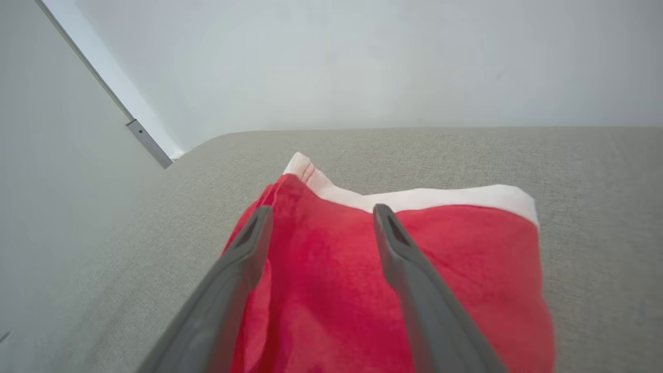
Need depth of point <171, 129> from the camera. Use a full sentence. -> In camera coordinates, point <171, 129> has a depth of 92.4 centimetres.
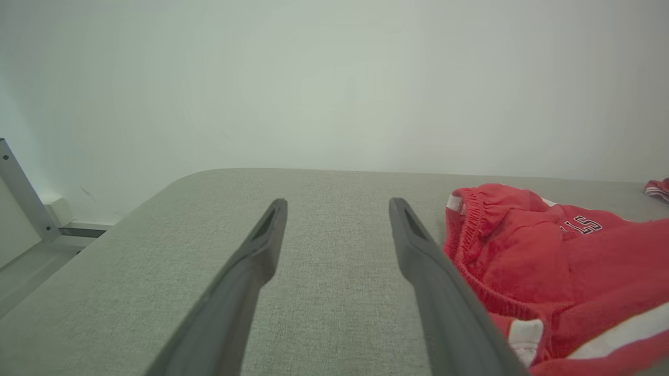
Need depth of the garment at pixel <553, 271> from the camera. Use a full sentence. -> In camera coordinates, the garment at pixel <553, 271> has a depth of 20.9 centimetres.
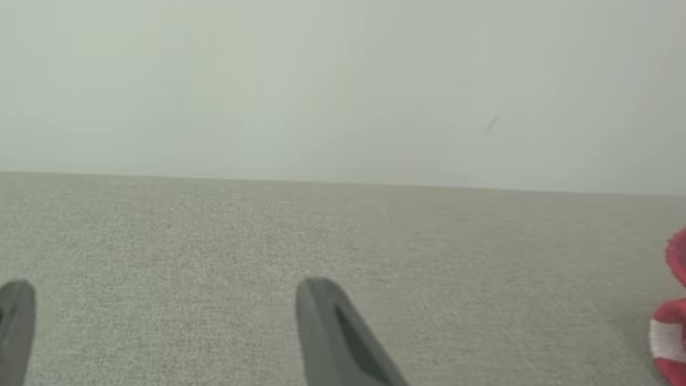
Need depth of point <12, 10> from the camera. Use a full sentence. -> In camera coordinates, point <12, 10> has a depth of 54.4 centimetres.
